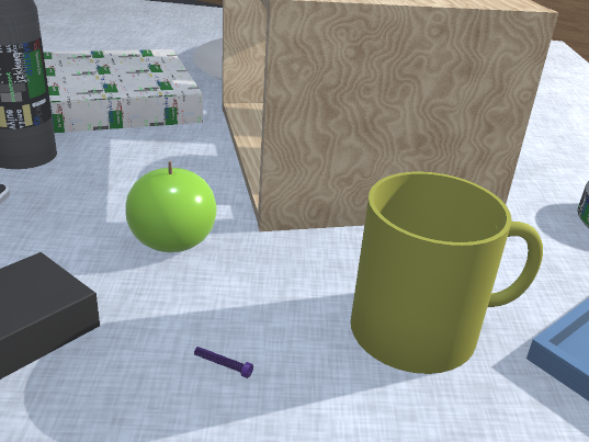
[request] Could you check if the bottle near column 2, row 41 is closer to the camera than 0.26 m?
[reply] No.
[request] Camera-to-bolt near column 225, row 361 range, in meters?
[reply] 0.40 m.
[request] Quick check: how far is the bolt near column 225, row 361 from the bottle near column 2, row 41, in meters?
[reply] 0.34 m.
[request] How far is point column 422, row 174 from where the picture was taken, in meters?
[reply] 0.43 m.
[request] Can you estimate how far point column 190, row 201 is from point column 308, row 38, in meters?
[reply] 0.15 m.
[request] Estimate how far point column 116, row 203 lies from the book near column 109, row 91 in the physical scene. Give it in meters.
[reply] 0.18 m.
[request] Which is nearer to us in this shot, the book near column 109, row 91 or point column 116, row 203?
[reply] Point column 116, row 203.
